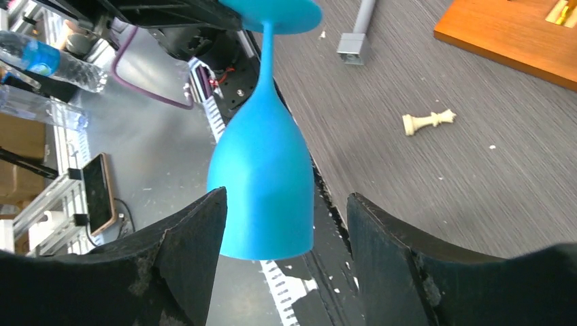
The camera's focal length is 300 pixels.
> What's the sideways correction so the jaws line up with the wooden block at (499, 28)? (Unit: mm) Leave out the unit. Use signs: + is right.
234
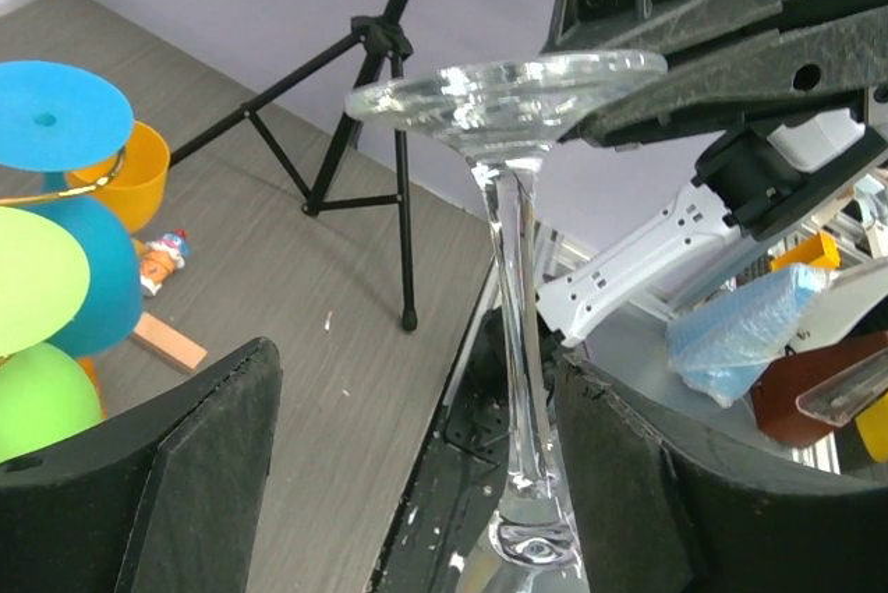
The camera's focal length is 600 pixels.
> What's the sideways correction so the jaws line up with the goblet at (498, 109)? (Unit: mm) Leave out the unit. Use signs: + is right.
16
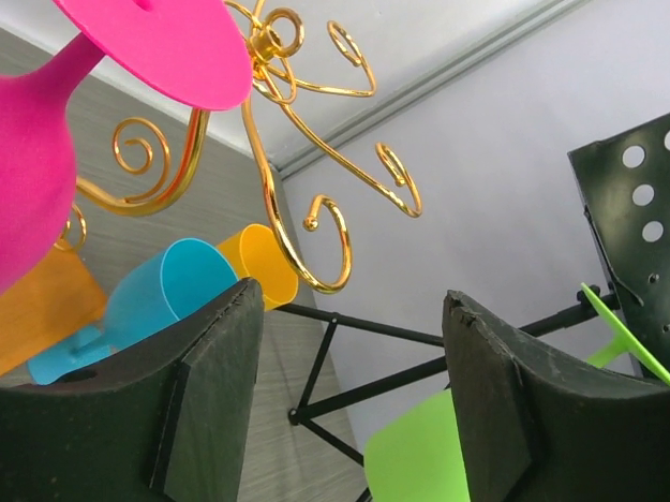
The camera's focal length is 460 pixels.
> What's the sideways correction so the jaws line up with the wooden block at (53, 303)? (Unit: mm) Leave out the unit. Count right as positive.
-264
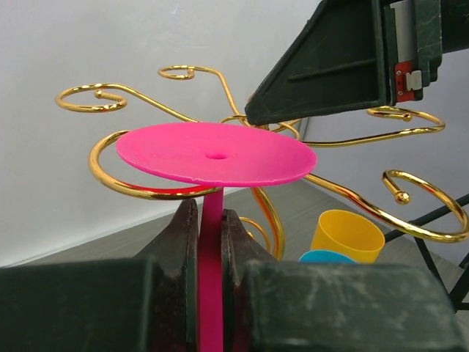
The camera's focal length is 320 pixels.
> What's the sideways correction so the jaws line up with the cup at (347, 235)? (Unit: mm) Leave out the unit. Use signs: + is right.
181
